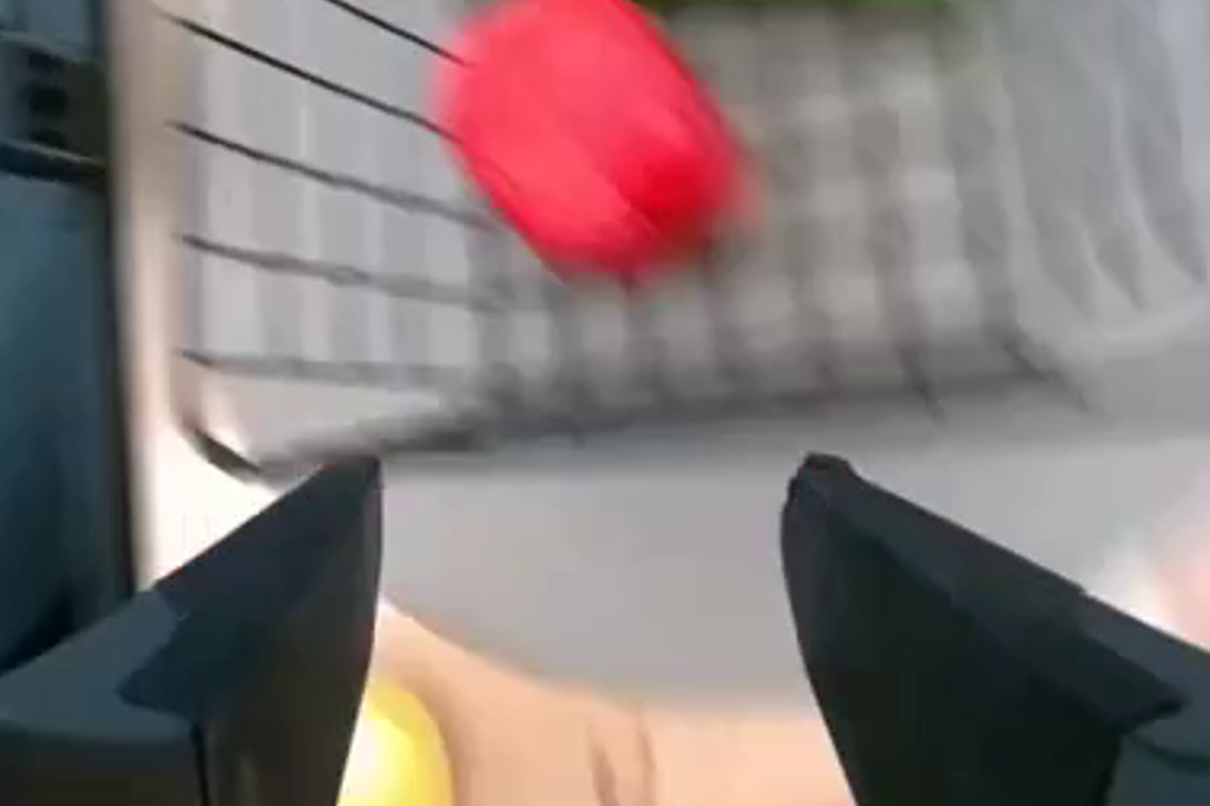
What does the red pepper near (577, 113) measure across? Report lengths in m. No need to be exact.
The red pepper near (577, 113): about 0.09 meters.
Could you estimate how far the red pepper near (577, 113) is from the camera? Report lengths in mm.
I'd say 270 millimeters.
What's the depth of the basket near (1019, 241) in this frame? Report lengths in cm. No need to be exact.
Its depth is about 29 centimeters.
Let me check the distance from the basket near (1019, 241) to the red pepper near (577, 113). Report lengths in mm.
Roughly 134 millimeters.
